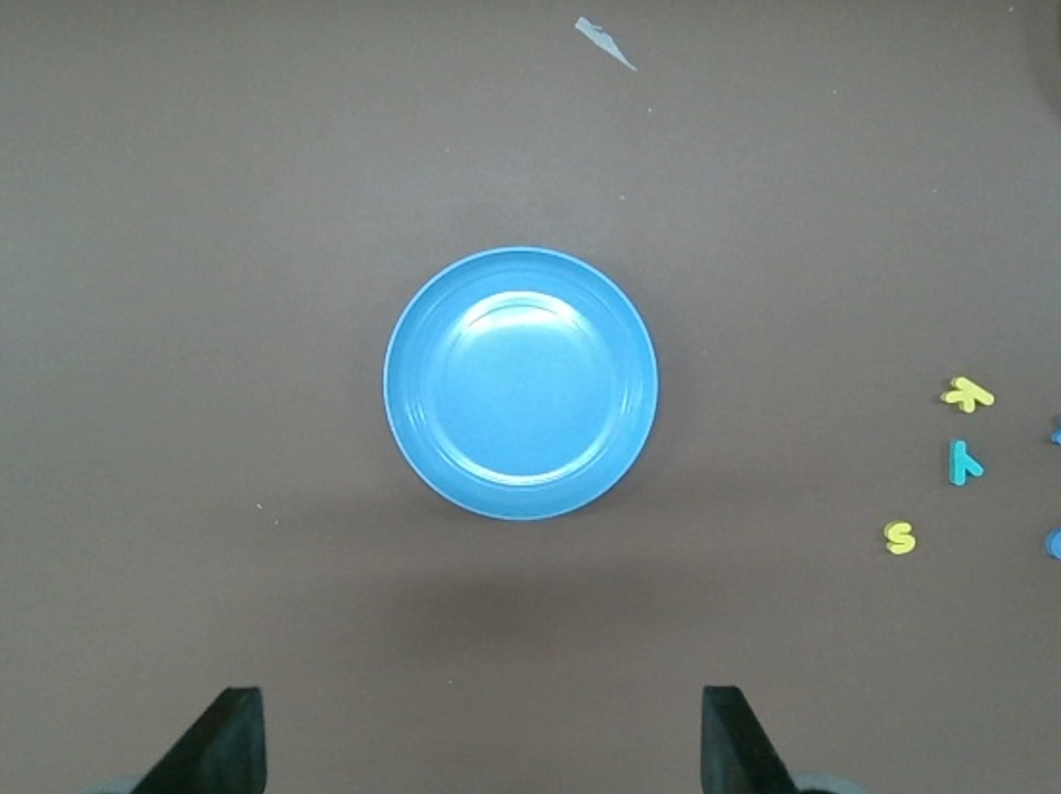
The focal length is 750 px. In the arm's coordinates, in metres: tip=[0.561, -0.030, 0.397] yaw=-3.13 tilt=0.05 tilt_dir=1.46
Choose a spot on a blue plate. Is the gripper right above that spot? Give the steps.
Blue plate: at (518, 361)
Spot straight below the gripper: (521, 431)
Gap right in the picture: about -0.001 m
Gap up in the picture: about 0.052 m
Picture right, in the arm's axes = (cos(yaw), sin(yaw)) = (cos(-3.13), sin(-3.13)) = (-1.000, -0.012)
Picture up, in the arm's axes = (-sin(yaw), cos(yaw)) = (0.012, -1.000)
Move = gap right * picture right + gap up * picture up = -0.001 * (-1.000, -0.012) + 0.052 * (0.012, -1.000) = (0.002, -0.052) m
Target = tip + move = (0.561, -0.030) + (0.002, -0.052) = (0.563, -0.082) m
Distance to move = sqrt(0.002^2 + (-0.052)^2) = 0.052 m
Lined up (within 0.02 m)? 0.052 >= 0.02, so no
